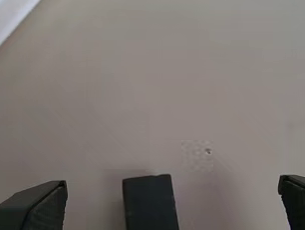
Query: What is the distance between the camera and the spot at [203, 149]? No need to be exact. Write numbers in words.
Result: fifteen centimetres
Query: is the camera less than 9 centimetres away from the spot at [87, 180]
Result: no
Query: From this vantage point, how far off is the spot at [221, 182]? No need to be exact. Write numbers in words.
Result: fourteen centimetres
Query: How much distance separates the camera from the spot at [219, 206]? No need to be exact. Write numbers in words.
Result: thirteen centimetres
